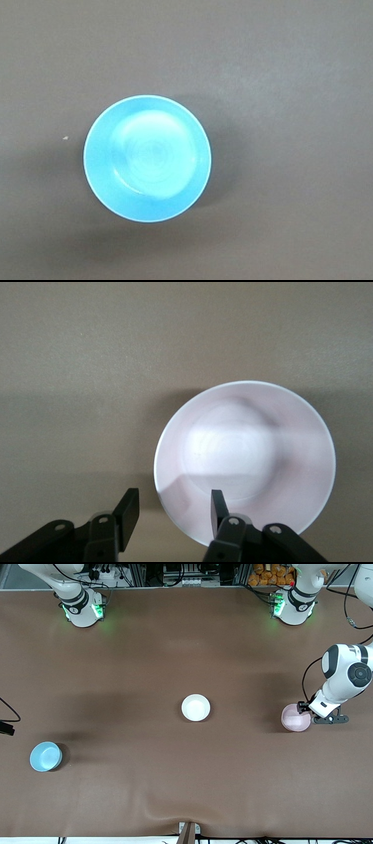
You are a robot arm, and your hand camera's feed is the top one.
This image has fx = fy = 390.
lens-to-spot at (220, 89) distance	41.0 cm.
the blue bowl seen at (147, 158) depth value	41.3 cm.
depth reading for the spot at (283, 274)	41.7 cm.
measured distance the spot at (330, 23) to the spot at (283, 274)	27.5 cm.
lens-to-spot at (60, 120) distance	41.3 cm.
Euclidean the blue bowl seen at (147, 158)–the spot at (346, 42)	24.2 cm.
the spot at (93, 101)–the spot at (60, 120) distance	4.1 cm.
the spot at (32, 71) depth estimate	41.1 cm.
